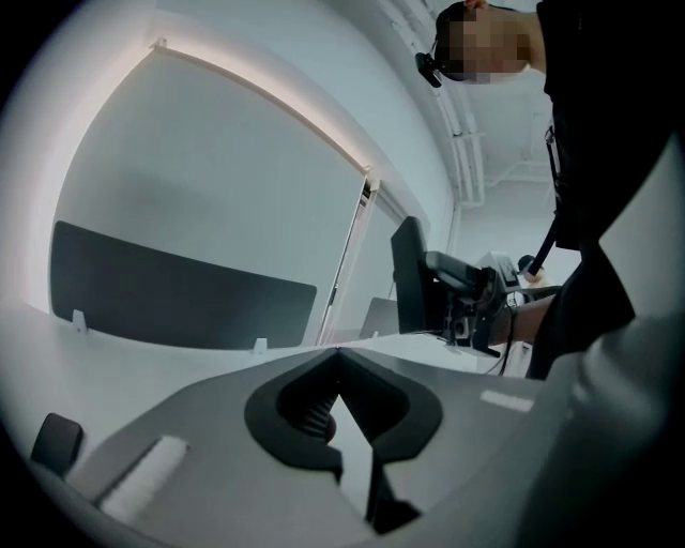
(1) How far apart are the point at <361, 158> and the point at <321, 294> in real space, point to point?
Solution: 0.840 metres
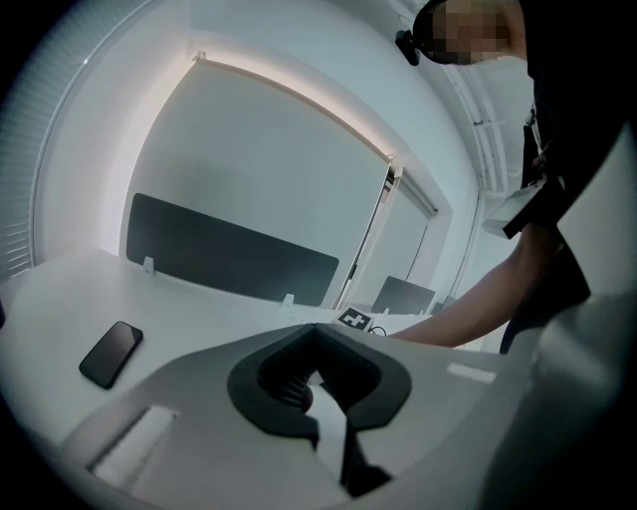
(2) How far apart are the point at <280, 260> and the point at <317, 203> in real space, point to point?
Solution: 0.370 metres
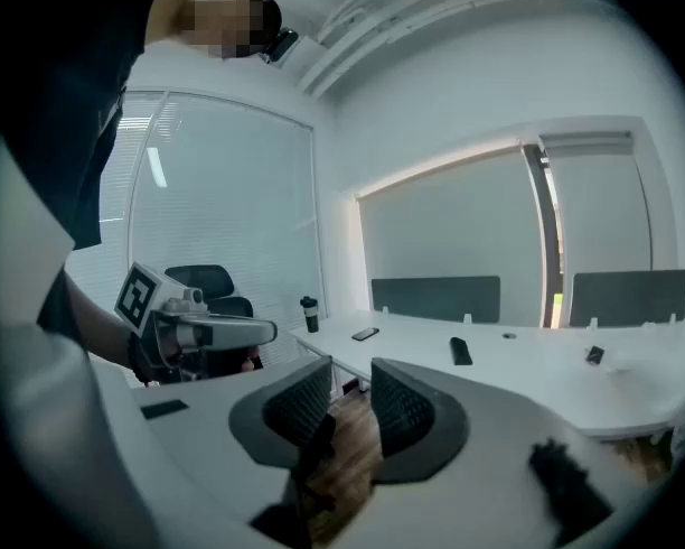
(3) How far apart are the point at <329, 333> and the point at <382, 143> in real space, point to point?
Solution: 1.368 metres
